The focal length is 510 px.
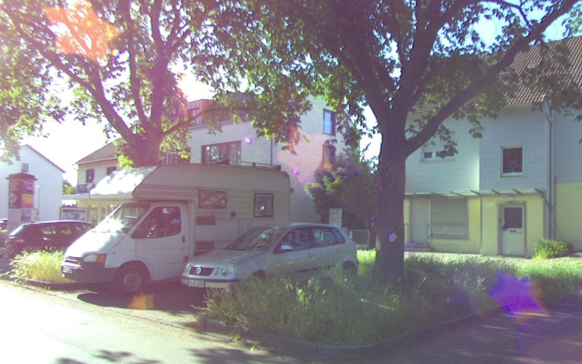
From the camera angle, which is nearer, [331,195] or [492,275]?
[492,275]

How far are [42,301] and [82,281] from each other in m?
0.89

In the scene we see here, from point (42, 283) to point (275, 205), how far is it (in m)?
5.47

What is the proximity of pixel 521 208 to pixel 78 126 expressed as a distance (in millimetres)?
16468

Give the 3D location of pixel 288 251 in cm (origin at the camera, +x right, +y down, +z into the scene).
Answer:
(-3, 124, 950)

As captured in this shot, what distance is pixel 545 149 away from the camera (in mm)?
19608

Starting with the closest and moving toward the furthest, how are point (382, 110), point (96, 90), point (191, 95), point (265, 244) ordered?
point (382, 110)
point (265, 244)
point (96, 90)
point (191, 95)

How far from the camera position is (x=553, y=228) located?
19626mm

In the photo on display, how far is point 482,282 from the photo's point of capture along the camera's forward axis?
8.57 metres

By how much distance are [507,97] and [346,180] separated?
15972mm

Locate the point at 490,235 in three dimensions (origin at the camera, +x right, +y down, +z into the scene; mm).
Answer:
(8470, 2185, 20936)

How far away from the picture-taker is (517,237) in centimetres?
2032

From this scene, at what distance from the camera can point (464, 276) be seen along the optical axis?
10017 mm

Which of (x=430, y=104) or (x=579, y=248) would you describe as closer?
(x=430, y=104)

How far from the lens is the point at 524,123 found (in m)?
20.3

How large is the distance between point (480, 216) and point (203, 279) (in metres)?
15.7

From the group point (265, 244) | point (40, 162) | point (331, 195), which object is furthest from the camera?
point (40, 162)

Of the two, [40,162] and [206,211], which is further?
[40,162]

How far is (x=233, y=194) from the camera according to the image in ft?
39.8

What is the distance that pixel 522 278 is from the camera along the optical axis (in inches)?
403

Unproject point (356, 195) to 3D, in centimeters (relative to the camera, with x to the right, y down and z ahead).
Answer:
(360, 73, 2758)

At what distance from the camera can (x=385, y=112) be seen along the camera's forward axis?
8.96 m

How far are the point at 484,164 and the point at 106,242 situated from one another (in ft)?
53.1
